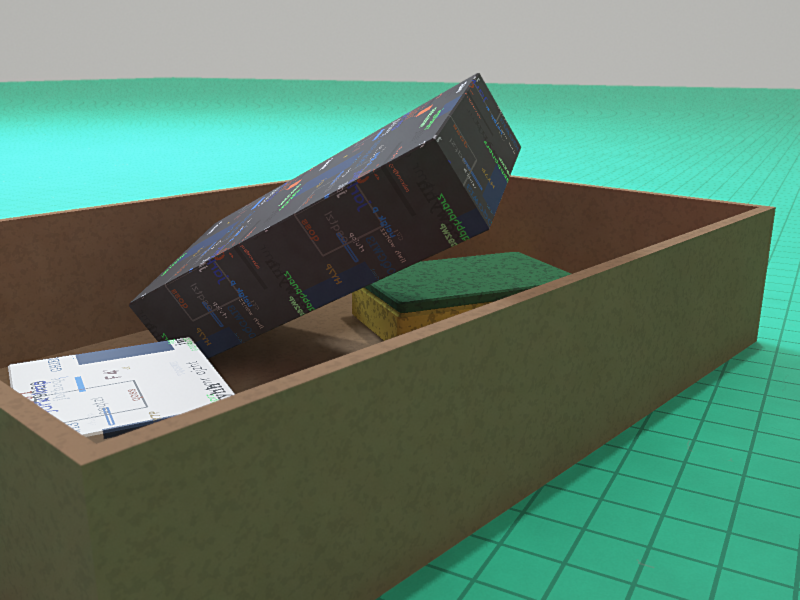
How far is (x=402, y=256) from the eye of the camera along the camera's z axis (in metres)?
0.32

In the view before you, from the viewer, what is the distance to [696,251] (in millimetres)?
351

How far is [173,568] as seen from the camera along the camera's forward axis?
173 mm

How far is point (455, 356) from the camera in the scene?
0.23 metres

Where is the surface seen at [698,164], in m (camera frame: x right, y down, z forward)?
(0.440, -0.200, 1.169)

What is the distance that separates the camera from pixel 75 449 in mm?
158

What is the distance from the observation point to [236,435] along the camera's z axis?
0.18 metres

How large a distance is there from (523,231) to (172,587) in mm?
389

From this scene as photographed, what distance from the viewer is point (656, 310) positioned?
33.3 centimetres

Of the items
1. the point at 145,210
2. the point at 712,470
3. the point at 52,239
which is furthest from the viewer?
the point at 145,210

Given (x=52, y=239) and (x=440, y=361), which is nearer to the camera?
(x=440, y=361)

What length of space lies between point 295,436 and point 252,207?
0.796ft

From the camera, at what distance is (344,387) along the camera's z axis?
0.20 metres

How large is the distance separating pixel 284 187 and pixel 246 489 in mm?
249

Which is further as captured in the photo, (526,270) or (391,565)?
(526,270)

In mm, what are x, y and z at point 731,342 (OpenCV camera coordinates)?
(171, 22, 409)

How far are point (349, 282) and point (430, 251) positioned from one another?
1.57 inches

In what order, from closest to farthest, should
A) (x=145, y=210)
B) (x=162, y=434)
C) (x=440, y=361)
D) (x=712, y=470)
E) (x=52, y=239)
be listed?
(x=162, y=434)
(x=440, y=361)
(x=712, y=470)
(x=52, y=239)
(x=145, y=210)

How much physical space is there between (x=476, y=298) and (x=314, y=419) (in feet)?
0.75

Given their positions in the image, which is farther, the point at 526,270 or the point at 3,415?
the point at 526,270

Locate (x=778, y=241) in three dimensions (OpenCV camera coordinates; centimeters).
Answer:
(32.4, -5.0, 67.9)

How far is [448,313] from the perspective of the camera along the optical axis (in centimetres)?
41.1

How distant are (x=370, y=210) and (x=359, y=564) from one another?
144 millimetres
